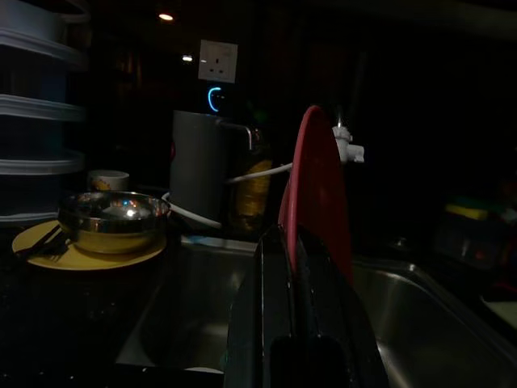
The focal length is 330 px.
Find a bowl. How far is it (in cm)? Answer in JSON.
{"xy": [105, 221], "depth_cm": 44.7}
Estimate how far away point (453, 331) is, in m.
0.534
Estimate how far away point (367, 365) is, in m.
0.064
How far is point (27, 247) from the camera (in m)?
0.461
